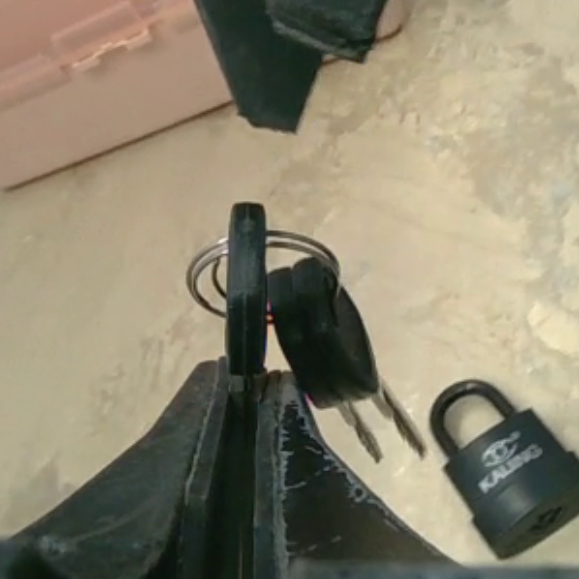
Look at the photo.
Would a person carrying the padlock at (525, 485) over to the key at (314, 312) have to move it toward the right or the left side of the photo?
left
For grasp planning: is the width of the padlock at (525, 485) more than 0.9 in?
yes
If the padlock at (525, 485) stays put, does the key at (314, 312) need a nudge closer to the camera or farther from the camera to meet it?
farther
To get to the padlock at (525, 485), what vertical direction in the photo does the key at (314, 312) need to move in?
down
